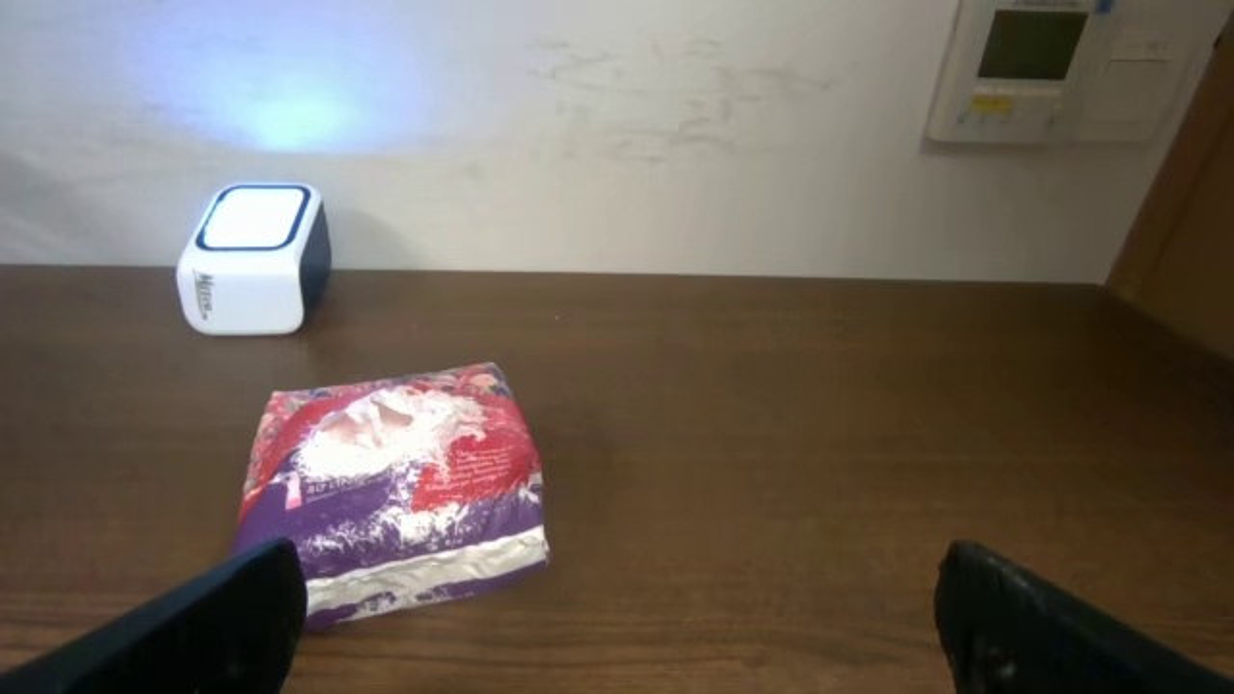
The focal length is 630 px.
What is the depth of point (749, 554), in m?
0.321
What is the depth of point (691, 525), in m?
0.337
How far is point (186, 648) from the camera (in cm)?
7.1
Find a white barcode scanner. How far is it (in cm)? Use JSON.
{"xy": [255, 261], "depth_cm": 47.3}
